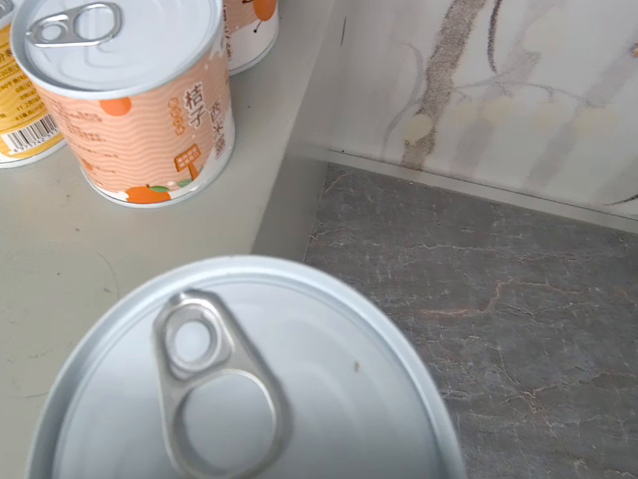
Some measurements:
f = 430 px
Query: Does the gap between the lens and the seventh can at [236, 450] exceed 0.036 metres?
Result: Yes
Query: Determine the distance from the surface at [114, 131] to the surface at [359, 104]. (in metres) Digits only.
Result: 0.506
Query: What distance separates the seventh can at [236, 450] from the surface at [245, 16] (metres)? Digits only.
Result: 0.181
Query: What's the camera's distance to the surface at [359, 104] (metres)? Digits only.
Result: 0.608
